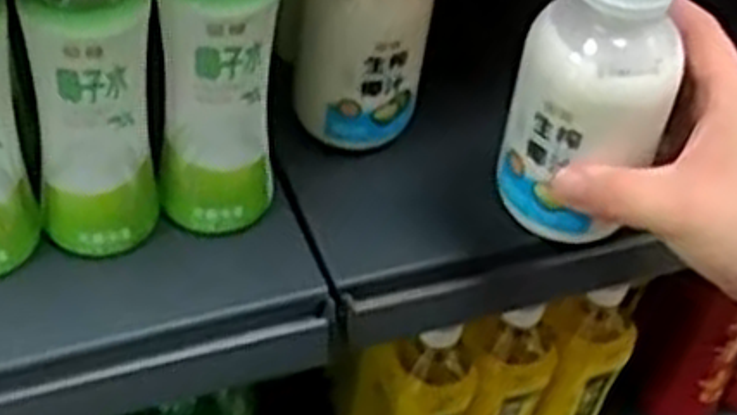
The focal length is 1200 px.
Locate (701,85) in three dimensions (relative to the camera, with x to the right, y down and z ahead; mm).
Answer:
(145, -53, 526)

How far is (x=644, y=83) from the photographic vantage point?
503 millimetres

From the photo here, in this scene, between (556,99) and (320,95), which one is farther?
(320,95)

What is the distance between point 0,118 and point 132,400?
0.522ft

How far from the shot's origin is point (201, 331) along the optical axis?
60.2 centimetres

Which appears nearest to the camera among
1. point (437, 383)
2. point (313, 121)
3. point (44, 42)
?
point (44, 42)

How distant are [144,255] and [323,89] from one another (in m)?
0.127

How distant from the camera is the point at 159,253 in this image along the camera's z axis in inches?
24.16

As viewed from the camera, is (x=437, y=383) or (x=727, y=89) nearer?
(x=727, y=89)

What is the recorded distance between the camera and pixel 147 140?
1.859ft

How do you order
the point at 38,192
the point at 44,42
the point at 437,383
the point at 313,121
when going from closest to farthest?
the point at 44,42 → the point at 38,192 → the point at 313,121 → the point at 437,383

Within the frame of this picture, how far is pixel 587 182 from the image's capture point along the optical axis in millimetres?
528

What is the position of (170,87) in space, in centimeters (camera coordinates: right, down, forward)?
(-9.3, -5.6, 55.5)

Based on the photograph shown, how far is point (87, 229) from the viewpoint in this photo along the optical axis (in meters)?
0.580

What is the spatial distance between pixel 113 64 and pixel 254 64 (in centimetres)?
6.5

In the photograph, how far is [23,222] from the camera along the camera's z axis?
573mm

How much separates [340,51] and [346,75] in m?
0.015

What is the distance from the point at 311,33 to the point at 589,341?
36.3 cm

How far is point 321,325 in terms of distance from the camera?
0.595m

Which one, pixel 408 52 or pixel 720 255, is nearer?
pixel 720 255

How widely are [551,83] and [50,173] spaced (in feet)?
0.775

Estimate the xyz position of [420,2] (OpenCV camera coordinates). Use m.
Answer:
(0.026, -0.104, 0.609)

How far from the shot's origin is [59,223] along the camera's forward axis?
1.909ft
